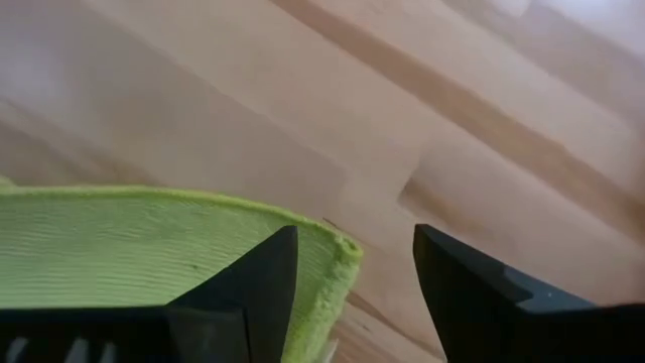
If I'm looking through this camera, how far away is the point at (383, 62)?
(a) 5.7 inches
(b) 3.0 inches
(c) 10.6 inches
a
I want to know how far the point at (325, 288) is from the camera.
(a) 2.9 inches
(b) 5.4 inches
b
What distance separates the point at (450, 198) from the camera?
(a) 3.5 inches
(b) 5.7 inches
b
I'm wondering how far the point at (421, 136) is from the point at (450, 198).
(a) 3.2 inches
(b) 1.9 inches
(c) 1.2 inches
c
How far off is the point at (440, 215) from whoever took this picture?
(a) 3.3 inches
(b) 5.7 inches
b
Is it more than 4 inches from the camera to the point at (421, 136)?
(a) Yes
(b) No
a
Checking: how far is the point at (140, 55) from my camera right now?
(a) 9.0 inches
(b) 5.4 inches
b
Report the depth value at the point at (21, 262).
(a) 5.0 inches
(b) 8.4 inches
a
